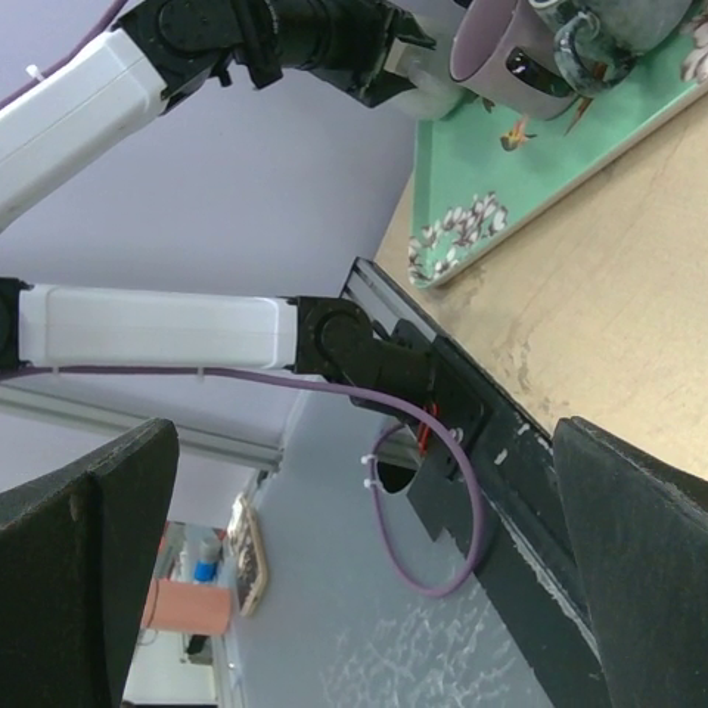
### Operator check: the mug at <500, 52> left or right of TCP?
right

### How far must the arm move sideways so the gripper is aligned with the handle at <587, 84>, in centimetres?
right 14 cm

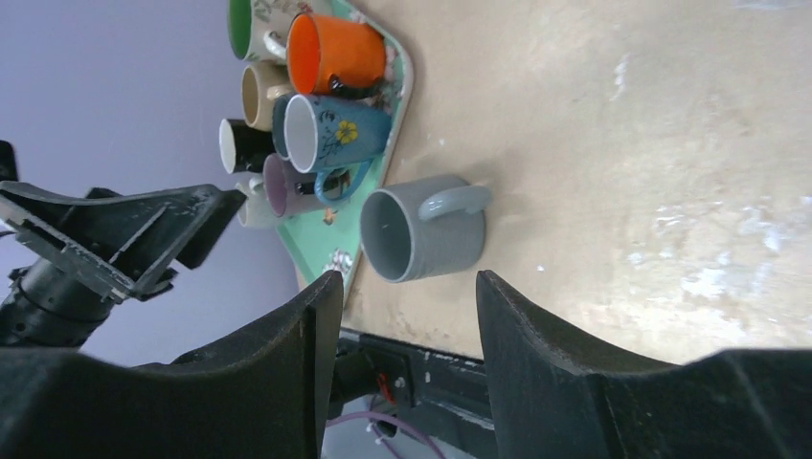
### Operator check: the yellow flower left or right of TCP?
left

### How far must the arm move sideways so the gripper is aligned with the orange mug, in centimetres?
left 8 cm

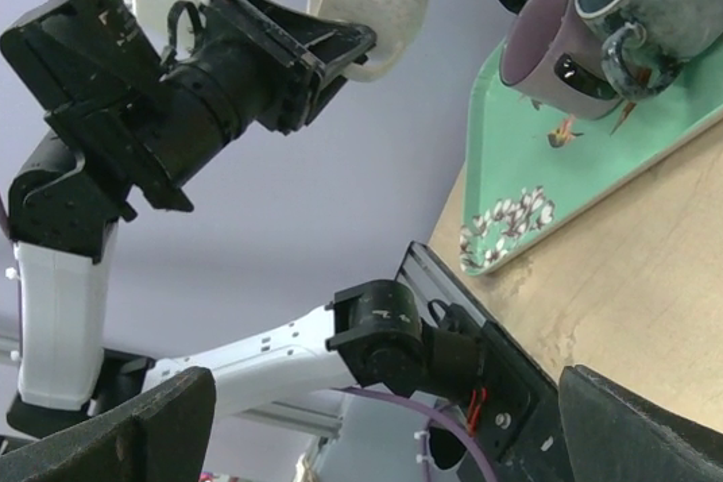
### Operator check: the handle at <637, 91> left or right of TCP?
right

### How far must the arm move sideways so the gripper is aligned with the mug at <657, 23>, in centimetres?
right 17 cm

